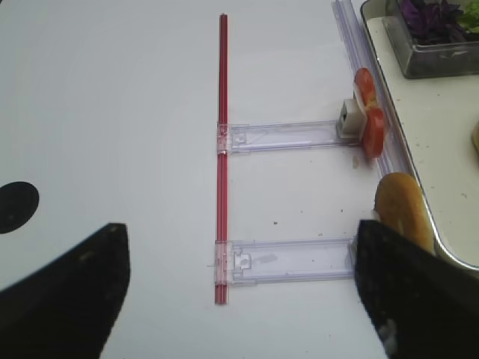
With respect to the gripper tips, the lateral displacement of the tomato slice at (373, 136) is 12.3 centimetres right.
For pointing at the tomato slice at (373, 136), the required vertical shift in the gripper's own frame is down.
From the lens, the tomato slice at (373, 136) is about 33.8 centimetres away.
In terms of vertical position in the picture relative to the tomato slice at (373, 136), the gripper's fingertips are further down.
